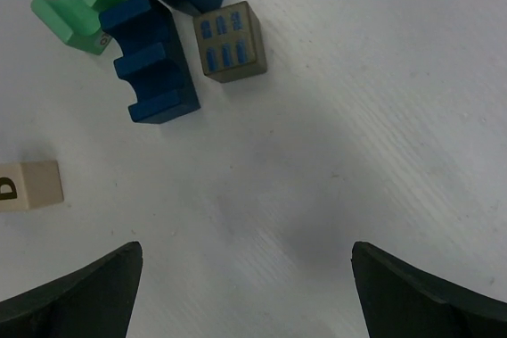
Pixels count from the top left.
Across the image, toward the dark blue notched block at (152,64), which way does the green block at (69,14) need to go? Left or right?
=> Right.
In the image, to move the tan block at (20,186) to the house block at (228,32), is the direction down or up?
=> Up.
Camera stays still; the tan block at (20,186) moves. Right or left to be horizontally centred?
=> Right.
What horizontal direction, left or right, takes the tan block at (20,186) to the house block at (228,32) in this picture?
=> Right.
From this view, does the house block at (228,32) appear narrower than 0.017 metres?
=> Nope.
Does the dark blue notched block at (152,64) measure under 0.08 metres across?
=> Yep.
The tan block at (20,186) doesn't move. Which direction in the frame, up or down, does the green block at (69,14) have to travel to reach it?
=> Down.
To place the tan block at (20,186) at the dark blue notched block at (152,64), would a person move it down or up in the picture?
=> Up.
